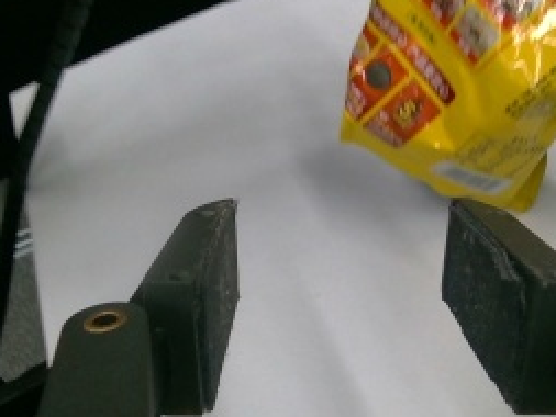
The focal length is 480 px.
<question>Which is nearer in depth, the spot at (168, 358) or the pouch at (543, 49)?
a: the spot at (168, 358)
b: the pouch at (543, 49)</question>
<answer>a</answer>
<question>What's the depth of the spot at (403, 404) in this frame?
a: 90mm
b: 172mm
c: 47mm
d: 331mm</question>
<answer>b</answer>
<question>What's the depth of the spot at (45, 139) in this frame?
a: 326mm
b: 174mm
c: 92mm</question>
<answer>a</answer>
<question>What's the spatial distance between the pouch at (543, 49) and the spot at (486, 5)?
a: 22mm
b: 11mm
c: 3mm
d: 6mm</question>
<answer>a</answer>
